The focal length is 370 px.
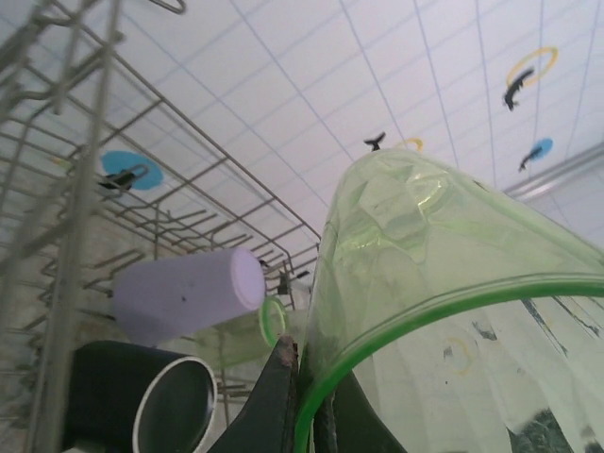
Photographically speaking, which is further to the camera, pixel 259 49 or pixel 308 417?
pixel 259 49

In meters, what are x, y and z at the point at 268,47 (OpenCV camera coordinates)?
(-0.037, -0.204, 0.417)

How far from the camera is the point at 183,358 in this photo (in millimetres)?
266

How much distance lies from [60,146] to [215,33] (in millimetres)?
221

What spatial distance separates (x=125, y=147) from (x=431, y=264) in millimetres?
476

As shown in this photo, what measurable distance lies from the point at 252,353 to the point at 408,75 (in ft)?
1.369

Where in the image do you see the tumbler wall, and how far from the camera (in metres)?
[425,274], 0.085 metres

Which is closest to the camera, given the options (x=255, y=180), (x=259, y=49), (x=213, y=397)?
(x=213, y=397)

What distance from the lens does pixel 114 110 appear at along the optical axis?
1.397 ft

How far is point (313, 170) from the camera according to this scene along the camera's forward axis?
2.032 ft

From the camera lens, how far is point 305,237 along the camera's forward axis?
790mm

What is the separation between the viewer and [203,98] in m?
0.448

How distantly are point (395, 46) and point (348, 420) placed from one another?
49.4 cm

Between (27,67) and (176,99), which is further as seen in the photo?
(176,99)

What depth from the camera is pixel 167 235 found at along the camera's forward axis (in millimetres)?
553

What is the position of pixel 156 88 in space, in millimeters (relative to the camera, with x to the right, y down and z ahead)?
(-165, -160, 419)

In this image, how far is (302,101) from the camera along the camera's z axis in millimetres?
494

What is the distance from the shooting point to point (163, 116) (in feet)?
1.485
